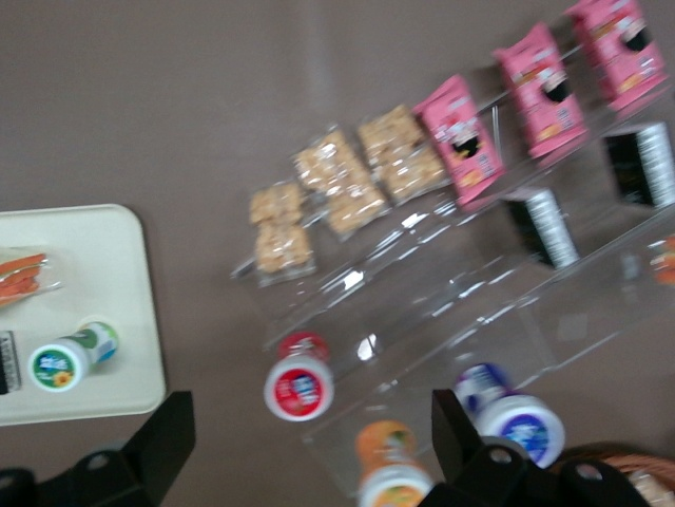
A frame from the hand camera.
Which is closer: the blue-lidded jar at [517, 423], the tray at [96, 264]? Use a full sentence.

The blue-lidded jar at [517, 423] and the tray at [96, 264] differ in depth, and the closer of them is the blue-lidded jar.

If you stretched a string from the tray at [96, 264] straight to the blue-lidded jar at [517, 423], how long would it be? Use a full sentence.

Going straight from the tray at [96, 264] to the blue-lidded jar at [517, 423] covers 48.7 cm.

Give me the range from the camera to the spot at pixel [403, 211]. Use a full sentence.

The camera depth at the spot at pixel [403, 211] is 49.7 cm.

